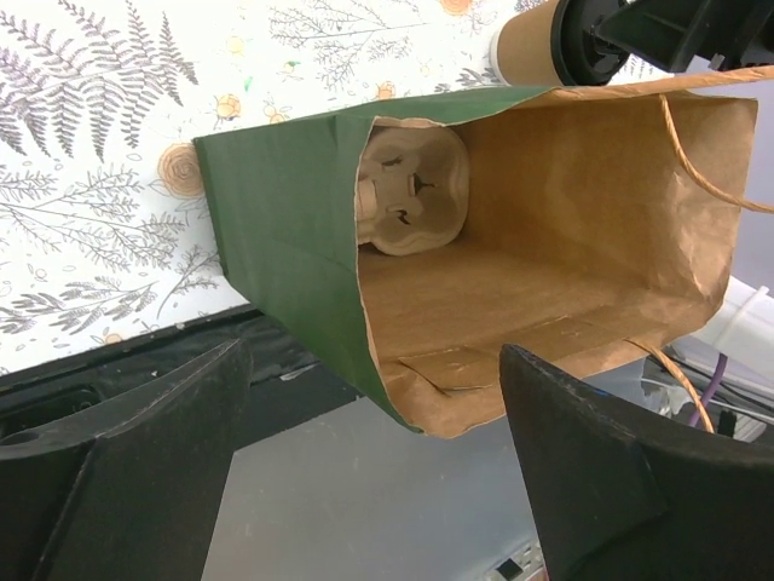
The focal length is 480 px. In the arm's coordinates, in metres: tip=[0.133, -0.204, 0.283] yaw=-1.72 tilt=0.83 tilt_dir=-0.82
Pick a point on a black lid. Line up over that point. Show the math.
Black lid: at (584, 59)
Spot straight below the gripper: (355, 342)
Gap right in the picture ≈ 0.298 m
Gap up in the picture ≈ 0.143 m
Picture right, in the arm's axes = (cos(yaw), sin(yaw)) = (cos(-1.72), sin(-1.72)) = (-0.149, -0.989)
Picture up, in the arm's axes = (-sin(yaw), cos(yaw)) = (0.989, -0.149)
Move = gap right × picture right + gap up × picture up = 0.298 × (-0.149, -0.989) + 0.143 × (0.989, -0.149) = (0.097, -0.316) m
Goal = tip + move = (0.133, -0.204) + (0.097, -0.316) = (0.230, -0.520) m
Distance to move = √(0.097² + (-0.316)²) = 0.331 m
Lined up before the move (within 0.02 m)? 0.331 ≥ 0.02, so no
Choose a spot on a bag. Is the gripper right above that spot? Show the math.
Bag: at (593, 251)
Spot straight below the gripper: (355, 342)
Gap right in the picture ≈ 0.215 m
Gap up in the picture ≈ 0.003 m
Picture right, in the arm's axes = (cos(yaw), sin(yaw)) = (cos(-1.72), sin(-1.72)) = (-0.149, -0.989)
Picture up, in the arm's axes = (-sin(yaw), cos(yaw)) = (0.989, -0.149)
Move = gap right × picture right + gap up × picture up = 0.215 × (-0.149, -0.989) + 0.003 × (0.989, -0.149) = (-0.029, -0.213) m
Goal = tip + move = (0.133, -0.204) + (-0.029, -0.213) = (0.104, -0.417) m
Distance to move = √((-0.029)² + (-0.213)²) = 0.215 m
Lined up (within 0.02 m)? 0.215 ≥ 0.02, so no
